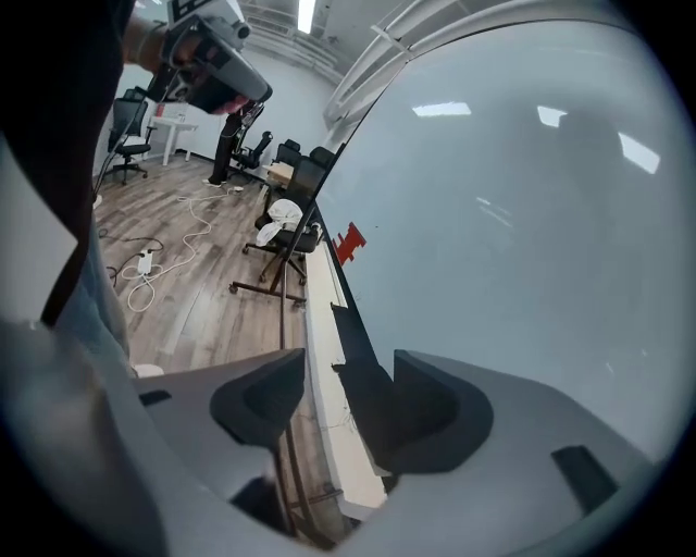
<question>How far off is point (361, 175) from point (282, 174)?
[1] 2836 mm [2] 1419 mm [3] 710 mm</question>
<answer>2</answer>
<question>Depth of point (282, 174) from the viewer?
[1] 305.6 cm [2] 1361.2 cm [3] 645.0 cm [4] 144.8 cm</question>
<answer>4</answer>
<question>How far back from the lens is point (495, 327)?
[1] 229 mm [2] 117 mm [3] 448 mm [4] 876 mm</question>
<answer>2</answer>
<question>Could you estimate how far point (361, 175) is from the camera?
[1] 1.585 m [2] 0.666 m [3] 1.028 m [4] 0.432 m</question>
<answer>4</answer>
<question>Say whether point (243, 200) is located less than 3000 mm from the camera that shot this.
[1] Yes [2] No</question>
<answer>1</answer>
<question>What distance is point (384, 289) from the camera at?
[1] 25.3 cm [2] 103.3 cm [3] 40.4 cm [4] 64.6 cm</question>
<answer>1</answer>
